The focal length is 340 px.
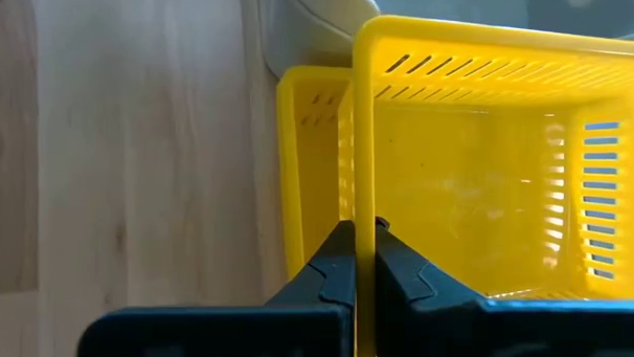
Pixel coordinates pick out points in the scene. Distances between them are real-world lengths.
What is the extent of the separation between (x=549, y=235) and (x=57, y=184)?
0.949 ft

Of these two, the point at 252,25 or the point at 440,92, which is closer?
the point at 440,92

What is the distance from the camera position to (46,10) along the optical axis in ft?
0.706

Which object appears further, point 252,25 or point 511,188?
point 252,25

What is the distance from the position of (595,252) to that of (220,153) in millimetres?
234

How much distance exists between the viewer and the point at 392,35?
92 millimetres

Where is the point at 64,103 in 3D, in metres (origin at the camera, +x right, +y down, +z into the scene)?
(-0.156, -0.047, 0.211)

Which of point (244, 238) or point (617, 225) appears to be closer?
point (617, 225)

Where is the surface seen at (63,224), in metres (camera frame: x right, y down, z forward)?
(-0.150, 0.027, 0.204)

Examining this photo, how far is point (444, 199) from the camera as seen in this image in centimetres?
17.4

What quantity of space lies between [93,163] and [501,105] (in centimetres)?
24.1

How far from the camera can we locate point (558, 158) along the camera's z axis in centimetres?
18.7

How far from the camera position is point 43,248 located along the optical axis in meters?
0.199

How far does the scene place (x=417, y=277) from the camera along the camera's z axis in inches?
2.66

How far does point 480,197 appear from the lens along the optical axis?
0.179 metres

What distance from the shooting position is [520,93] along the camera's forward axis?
0.519ft

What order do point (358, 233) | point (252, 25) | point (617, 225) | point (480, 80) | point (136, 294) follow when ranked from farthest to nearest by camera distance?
point (252, 25), point (136, 294), point (617, 225), point (480, 80), point (358, 233)

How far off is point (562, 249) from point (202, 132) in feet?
0.767

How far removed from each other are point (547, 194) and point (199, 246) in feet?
0.702

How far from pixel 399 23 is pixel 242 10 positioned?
0.651 feet

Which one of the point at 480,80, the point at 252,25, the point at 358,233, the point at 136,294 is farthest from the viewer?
the point at 252,25

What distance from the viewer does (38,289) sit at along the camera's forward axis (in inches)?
7.72

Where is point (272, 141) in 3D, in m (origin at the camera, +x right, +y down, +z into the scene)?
(-0.032, -0.027, 0.249)
